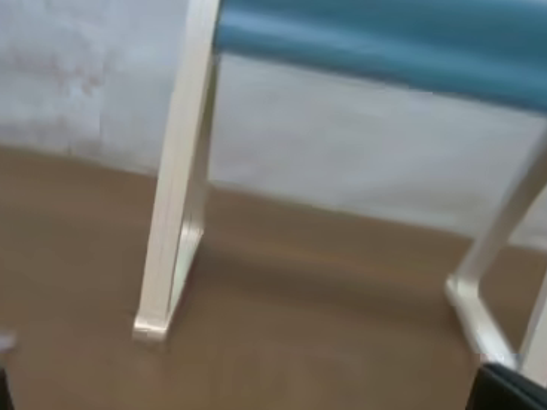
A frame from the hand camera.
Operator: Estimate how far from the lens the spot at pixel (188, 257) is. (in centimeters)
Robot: 44 centimetres
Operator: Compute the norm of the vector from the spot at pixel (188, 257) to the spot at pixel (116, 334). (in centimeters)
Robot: 11 centimetres
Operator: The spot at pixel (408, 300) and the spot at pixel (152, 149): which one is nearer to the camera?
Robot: The spot at pixel (408, 300)
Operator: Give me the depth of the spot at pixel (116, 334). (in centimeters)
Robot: 36 centimetres
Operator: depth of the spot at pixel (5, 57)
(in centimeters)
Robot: 58 centimetres
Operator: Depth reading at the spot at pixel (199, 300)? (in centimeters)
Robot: 41 centimetres
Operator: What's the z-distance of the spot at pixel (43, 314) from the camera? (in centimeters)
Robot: 36 centimetres
